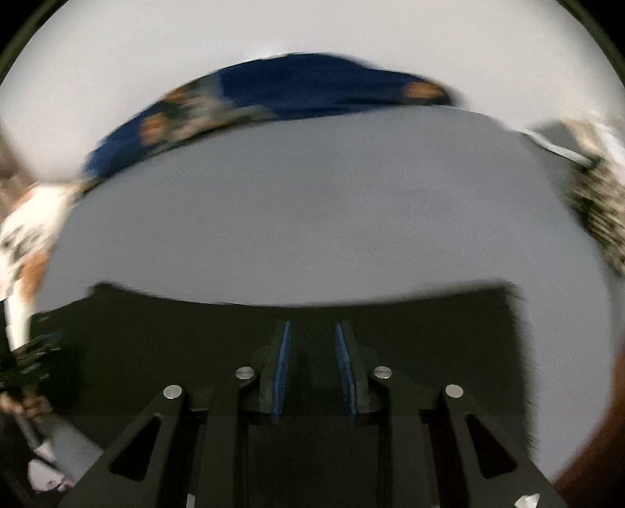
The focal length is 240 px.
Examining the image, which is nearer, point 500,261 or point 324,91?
point 500,261

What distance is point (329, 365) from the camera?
0.573 ft

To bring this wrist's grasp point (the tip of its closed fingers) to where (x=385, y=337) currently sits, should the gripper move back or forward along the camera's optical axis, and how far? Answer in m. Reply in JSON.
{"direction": "forward", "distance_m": 0.053}

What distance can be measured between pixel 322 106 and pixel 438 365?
0.407 metres

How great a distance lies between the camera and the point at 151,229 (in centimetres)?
30.3

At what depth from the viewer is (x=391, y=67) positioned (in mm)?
336

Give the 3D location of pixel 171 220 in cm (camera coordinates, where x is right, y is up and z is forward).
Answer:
(-20.0, 6.0, 30.1)

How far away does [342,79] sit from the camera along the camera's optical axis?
33.2 centimetres

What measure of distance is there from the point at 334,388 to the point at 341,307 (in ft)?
0.230

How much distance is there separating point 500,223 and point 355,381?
26.6cm

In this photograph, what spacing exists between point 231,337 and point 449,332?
7.47 inches

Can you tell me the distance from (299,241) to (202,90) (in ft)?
1.213

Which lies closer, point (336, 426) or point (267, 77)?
point (336, 426)

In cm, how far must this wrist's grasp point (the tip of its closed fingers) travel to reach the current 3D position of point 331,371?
6.5

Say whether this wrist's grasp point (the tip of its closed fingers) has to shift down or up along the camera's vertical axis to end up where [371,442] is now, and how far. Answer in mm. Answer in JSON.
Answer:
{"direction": "down", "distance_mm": 89}

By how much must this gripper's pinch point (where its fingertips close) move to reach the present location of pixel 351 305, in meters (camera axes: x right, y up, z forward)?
(0.034, -0.001, 0.076)

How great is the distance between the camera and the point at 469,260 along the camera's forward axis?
207 mm

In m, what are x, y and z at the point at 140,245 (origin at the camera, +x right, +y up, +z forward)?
(-0.254, 0.025, 0.292)

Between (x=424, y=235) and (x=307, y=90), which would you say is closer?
(x=424, y=235)

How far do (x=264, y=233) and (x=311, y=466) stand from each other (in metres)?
0.225

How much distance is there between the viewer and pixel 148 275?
260 millimetres

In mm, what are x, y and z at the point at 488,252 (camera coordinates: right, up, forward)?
(188, 11, 207)

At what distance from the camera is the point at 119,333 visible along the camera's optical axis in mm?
222

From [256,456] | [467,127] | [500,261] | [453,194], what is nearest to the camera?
[256,456]

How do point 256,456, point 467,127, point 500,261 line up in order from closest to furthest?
point 256,456 → point 500,261 → point 467,127

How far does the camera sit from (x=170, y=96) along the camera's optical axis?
0.342 metres

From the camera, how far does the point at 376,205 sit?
9.93 inches
